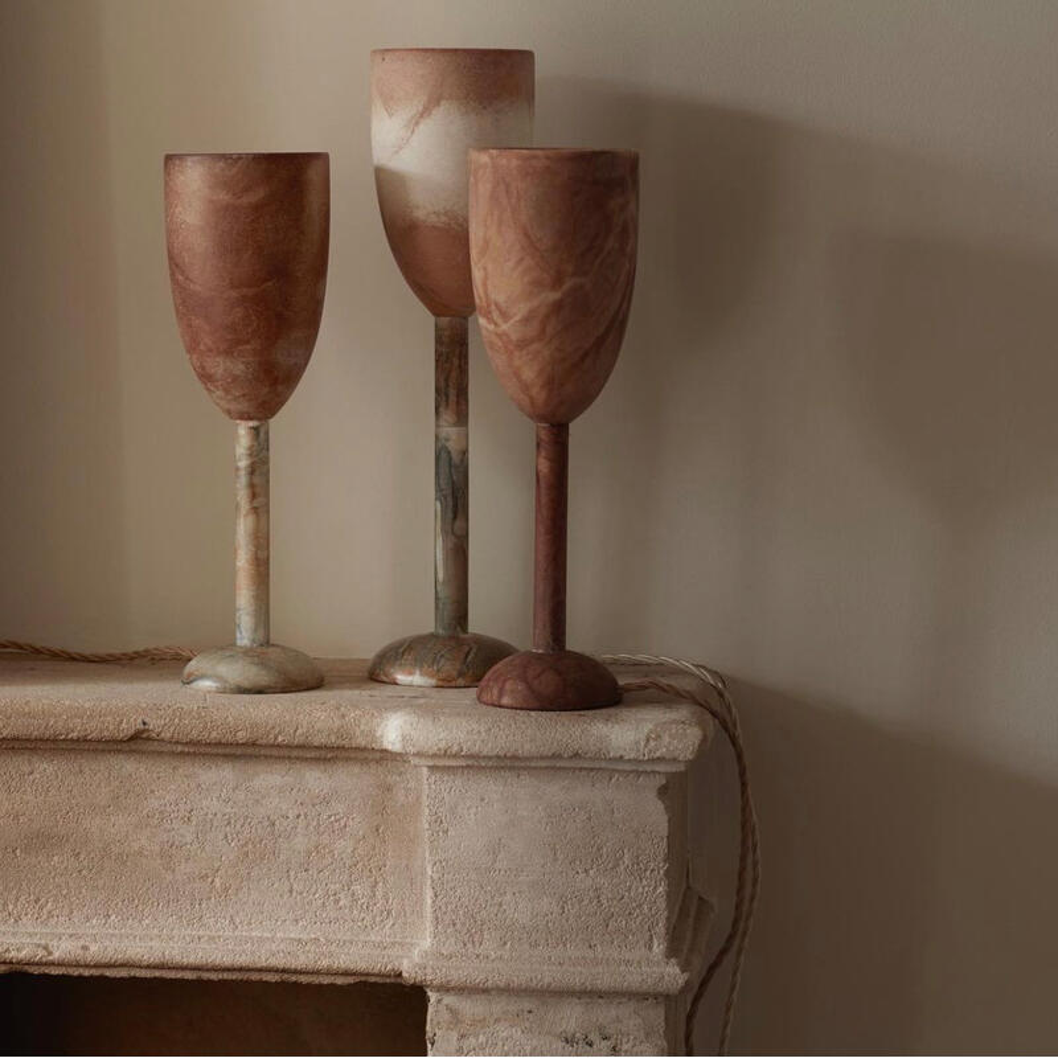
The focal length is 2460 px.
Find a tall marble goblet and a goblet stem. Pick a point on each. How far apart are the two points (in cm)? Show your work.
Tall marble goblet: at (439, 275), depth ≈ 184.9 cm
Goblet stem: at (450, 475), depth ≈ 188.5 cm
Difference in the image plane ≈ 15.0 cm
Depth difference = 188.5 − 184.9 = 3.6 cm
Total distance = √(difference in the image plane² + depth difference²) = √(15.0² + 3.6²) = 15.4 cm
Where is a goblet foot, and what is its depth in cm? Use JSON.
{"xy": [438, 660], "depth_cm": 186.1}
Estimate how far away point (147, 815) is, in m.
1.80
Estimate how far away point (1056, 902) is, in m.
1.99
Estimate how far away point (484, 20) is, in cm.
194.7
